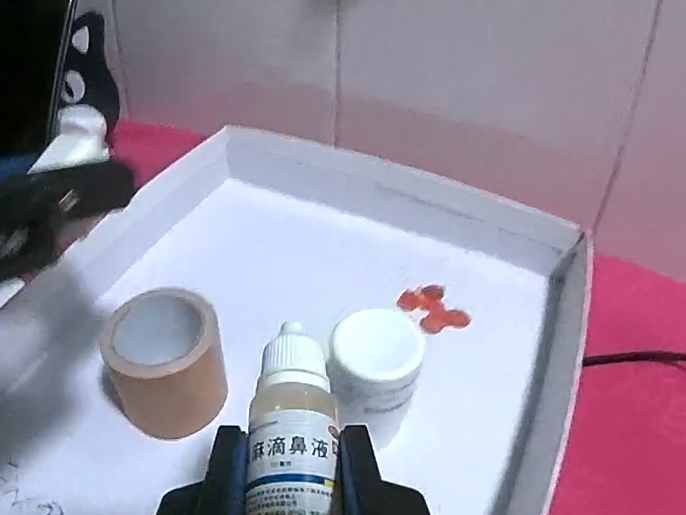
**Along the camera's left-right direction, which way would the tape roll have to move to get closer to the white jar: left or right?**
right

**Is pulling the tape roll to the right in the photo a way to move it away from the white jar?**
no

**To group a napkin with the tray at (563, 319), which side of the photo, left or right, should it be placed on?**
right

**Going by the picture, should the tray at (563, 319) be shifted left or right to make it more off-centre?**
right

